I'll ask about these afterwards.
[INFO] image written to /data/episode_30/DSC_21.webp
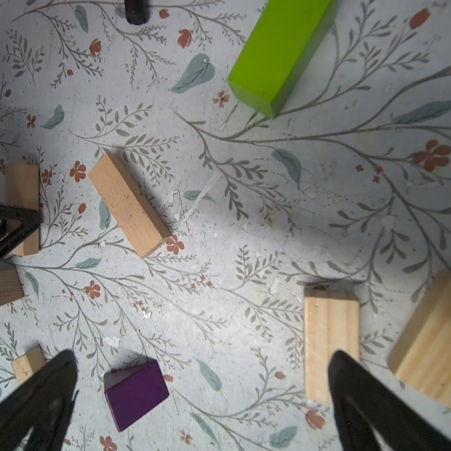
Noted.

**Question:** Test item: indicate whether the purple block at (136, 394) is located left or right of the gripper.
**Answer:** Left.

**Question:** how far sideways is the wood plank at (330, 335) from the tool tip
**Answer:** Right: 3.0in.

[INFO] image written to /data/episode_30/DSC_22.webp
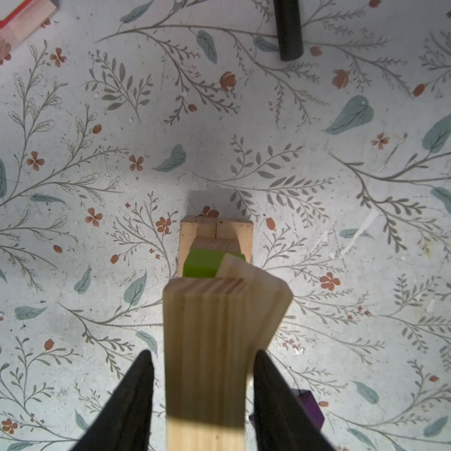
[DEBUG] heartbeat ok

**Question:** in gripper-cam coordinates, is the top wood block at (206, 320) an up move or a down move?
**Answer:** Up.

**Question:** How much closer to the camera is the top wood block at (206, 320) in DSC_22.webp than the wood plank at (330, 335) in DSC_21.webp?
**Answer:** 2.6in.

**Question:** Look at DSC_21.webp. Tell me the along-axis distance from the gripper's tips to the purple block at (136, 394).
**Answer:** 2.2in.

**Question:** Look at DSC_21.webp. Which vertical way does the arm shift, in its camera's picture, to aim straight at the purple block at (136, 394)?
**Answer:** Down.

